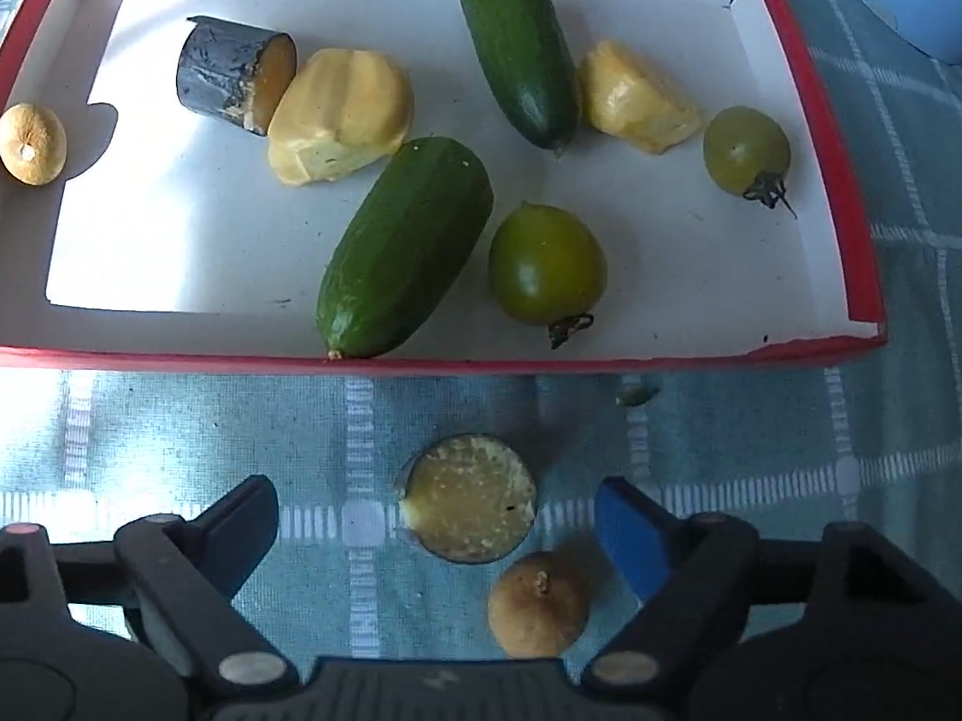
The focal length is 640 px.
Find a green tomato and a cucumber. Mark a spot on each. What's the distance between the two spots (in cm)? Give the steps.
Green tomato: pixel (548, 268), depth ≈ 17.5 cm
Cucumber: pixel (415, 230), depth ≈ 16.6 cm
Difference across the image ≈ 3.7 cm
Depth difference = 17.5 - 16.6 = 0.9 cm
Straight-line distance = √(difference across the image² + depth difference²) = √(3.7² + 0.9²) = 3.8 cm
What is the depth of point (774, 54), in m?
0.233
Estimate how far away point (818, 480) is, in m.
0.200
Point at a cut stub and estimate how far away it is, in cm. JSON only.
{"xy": [235, 72], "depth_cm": 17.7}
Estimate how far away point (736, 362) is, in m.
0.175
